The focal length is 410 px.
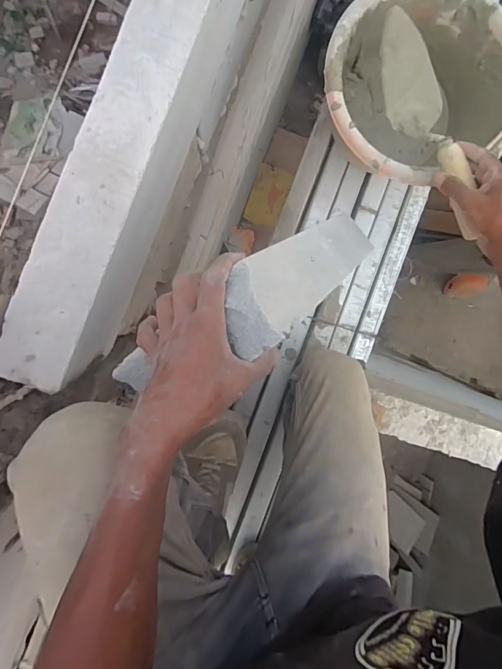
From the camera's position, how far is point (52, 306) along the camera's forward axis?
419 mm

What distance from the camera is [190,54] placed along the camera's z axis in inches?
15.31

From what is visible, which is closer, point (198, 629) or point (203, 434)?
point (198, 629)

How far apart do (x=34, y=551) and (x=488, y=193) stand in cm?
55.5

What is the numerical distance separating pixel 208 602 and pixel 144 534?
19.9cm

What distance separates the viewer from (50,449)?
0.349 meters

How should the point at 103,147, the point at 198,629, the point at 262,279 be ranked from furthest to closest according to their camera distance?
the point at 198,629
the point at 103,147
the point at 262,279

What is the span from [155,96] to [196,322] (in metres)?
0.246

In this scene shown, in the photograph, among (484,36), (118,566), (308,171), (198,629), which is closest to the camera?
(118,566)

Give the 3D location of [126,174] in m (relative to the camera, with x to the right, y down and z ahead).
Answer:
(-0.127, -0.167, 0.404)

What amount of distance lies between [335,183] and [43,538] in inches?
25.30

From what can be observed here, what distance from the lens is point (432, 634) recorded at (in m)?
0.286

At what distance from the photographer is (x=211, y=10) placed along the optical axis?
0.397 meters

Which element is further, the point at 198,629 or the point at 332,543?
the point at 332,543

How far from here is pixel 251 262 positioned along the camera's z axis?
34.5 cm

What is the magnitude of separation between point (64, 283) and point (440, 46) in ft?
2.137

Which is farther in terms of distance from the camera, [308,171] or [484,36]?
[308,171]

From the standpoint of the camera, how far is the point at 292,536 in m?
0.516

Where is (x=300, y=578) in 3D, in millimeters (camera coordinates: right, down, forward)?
(56, 259, 490)

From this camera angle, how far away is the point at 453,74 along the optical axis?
0.586 meters

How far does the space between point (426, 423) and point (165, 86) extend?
834 mm

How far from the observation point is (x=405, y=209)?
71.9 centimetres

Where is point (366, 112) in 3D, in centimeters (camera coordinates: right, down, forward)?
(19.9, -38.4, 63.4)
